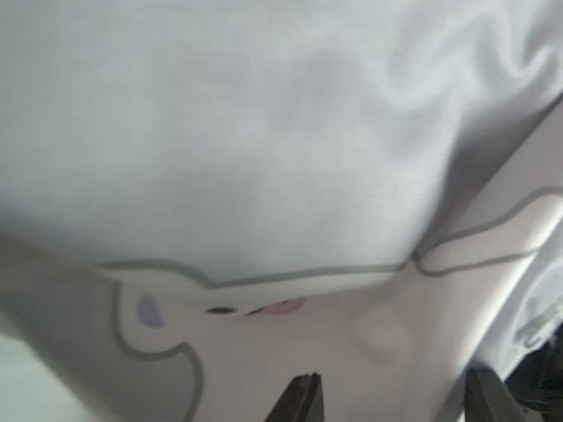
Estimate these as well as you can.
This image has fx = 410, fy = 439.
What's the depth of the spot at <157, 64> in this frame? Round it.

roughly 7 cm

What depth does the camera see the spot at <410, 29> at? Round it.

roughly 7 cm

Range to the spot at <513, 219>? Round it.

roughly 8 cm

depth of the spot at <500, 359>
Round it.

roughly 9 cm

how far the spot at <401, 121> from the spot at <500, 359>
Round it.

roughly 6 cm

